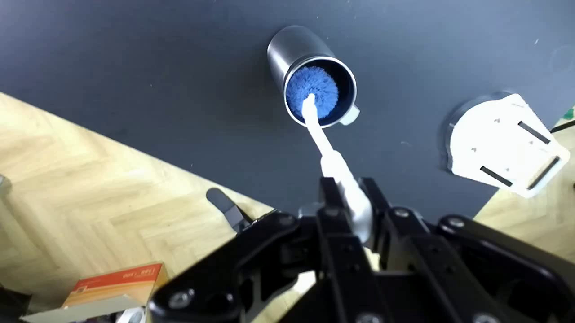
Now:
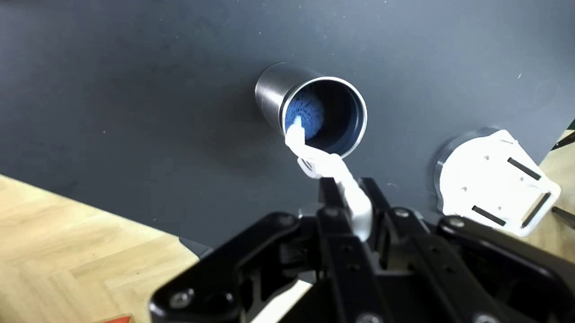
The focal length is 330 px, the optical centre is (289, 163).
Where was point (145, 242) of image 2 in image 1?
[176, 197]
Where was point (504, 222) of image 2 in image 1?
[510, 183]
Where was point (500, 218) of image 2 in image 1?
[507, 179]
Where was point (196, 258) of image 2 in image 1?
[222, 215]
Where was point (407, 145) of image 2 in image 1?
[421, 106]
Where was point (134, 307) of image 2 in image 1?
[165, 256]
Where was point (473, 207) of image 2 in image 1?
[481, 167]
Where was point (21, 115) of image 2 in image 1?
[82, 69]
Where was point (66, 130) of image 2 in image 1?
[119, 83]
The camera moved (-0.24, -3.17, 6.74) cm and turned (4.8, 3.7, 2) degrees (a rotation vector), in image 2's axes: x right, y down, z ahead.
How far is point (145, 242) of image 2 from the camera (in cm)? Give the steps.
Match in image 1: (176, 197)
Lens distortion: small
With the camera's turn undone = (176, 197) rotated by (-4.8, -3.7, -2) degrees = (152, 231)
Parallax in y = 231 - 242 = -11 px
Pixels from centre = 231 - 163 = 68 px
Depth = (focal length * move down - pixels from centre * move ahead) / parallax = (330 * (-3.17) - 68 * 6.74) / (-11) = (-1046.1 - 458.32) / (-11) = -1504.42 / (-11) = 136.8 cm
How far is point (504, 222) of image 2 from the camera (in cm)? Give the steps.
Match in image 1: (510, 183)
Lens distortion: small
With the camera's turn undone = (510, 183) rotated by (-4.8, -3.7, -2) degrees = (483, 202)
Parallax in x = 483 - 504 = -21 px
Pixels from centre = 483 - 289 = 194 px
Depth = (focal length * move right - pixels from centre * move ahead) / parallax = (330 * (-0.24) - 194 * 6.74) / (-21) = (-79.2 - 1307.56) / (-21) = -1386.76 / (-21) = 66.0 cm
